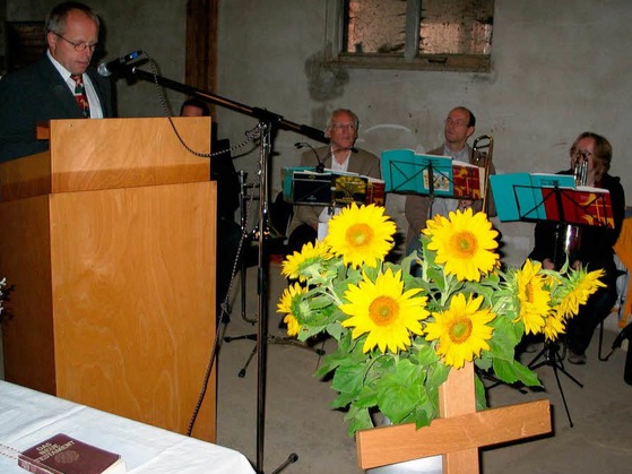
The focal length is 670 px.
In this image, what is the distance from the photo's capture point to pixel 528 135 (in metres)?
5.42

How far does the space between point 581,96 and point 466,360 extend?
446 cm

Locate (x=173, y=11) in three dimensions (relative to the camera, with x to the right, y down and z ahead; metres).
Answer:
(-1.50, -2.38, 7.02)

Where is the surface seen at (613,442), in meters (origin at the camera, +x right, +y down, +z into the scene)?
(1.47, 1.02, 3.31)

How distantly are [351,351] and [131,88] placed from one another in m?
6.58

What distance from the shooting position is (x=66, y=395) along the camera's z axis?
2.08 m

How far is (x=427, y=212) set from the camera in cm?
502

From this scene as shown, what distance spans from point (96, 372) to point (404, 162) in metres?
2.64

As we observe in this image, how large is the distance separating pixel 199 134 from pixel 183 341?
2.42ft

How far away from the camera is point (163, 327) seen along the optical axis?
231cm

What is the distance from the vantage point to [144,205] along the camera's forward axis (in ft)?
7.24

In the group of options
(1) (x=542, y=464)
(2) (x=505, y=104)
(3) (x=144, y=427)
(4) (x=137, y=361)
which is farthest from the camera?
(2) (x=505, y=104)

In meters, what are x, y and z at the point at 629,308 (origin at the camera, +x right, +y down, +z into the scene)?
(2.13, 0.48, 4.52)

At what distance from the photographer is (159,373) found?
7.64 feet

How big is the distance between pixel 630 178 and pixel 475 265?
4.26m

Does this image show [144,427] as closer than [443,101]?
Yes

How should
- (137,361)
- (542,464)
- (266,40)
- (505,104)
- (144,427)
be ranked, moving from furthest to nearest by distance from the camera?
(266,40) → (505,104) → (542,464) → (137,361) → (144,427)

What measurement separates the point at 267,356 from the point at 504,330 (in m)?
3.04

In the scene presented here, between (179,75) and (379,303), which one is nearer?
(379,303)

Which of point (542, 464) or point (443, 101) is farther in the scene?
point (443, 101)

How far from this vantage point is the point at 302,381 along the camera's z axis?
390 centimetres

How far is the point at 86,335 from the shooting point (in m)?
2.11

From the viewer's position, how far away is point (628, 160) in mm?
5029
